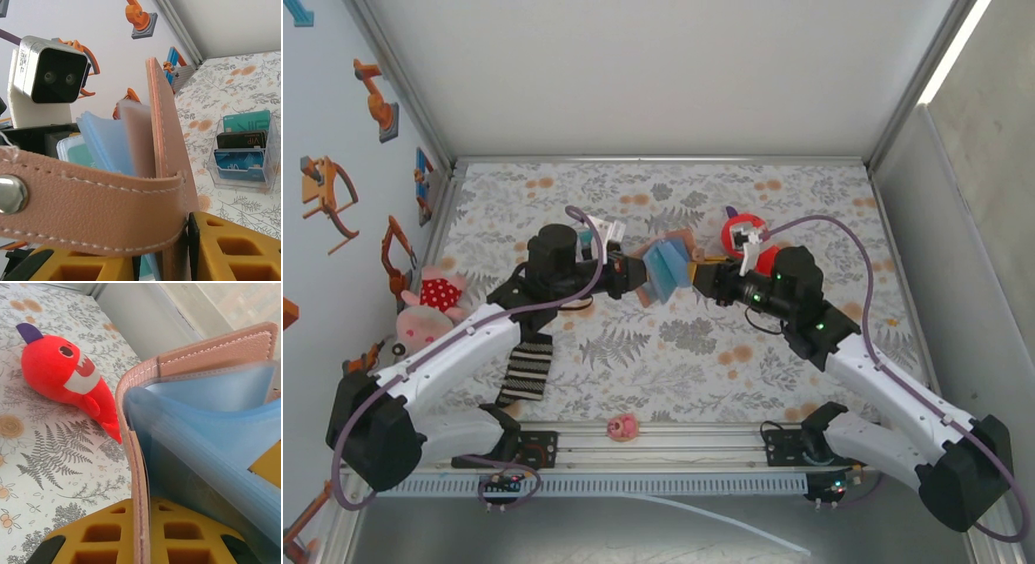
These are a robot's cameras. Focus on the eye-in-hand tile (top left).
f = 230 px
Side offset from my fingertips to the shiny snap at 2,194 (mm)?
My estimate is 37 mm to the left.

